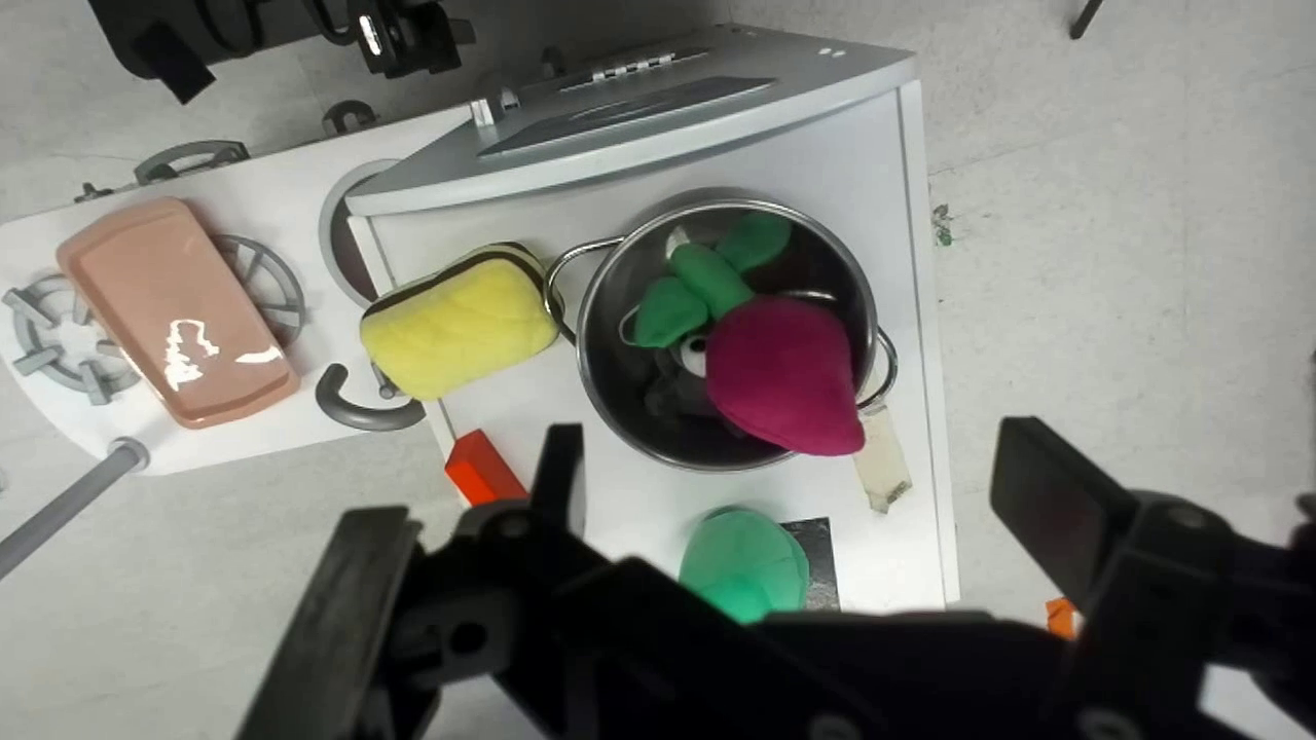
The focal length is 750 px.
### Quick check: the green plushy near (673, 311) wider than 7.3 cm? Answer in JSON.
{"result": false}

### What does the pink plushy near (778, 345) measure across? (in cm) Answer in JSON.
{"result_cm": 5.8}

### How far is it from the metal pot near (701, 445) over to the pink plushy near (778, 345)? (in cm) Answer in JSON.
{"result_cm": 6.8}

